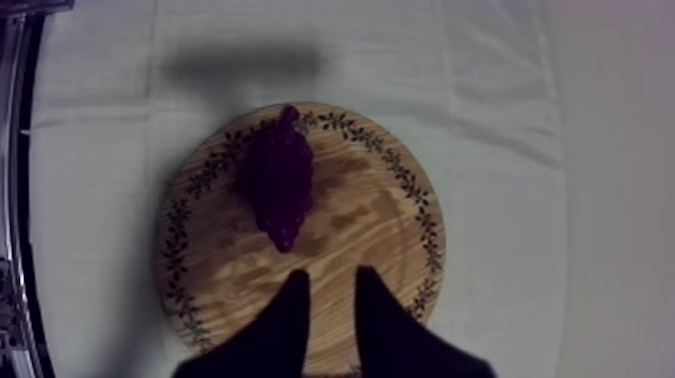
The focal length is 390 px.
The distance from the camera to the grapes is 12.9 inches.
Seen from the camera, the board lies at a depth of 16.0 inches.
Lengthwise, the grapes comes in at around 4.4 inches.
